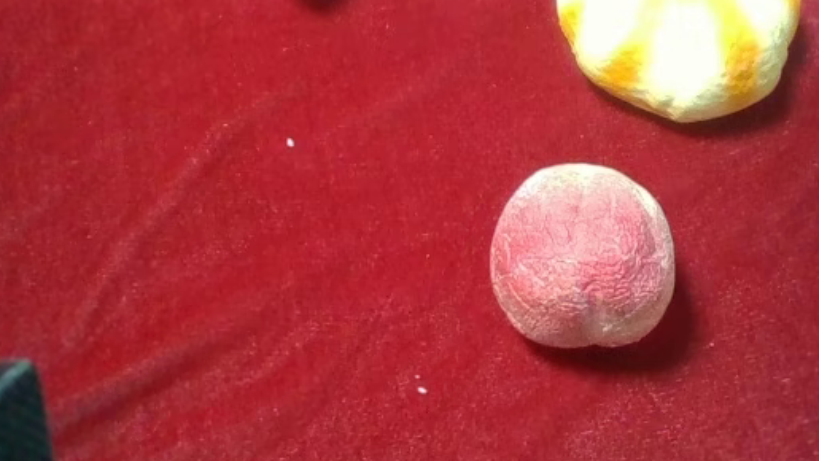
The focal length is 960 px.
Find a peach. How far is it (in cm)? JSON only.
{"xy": [584, 245], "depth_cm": 33.1}
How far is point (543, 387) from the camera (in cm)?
37.3
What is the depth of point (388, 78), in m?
0.453
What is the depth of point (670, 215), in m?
0.412
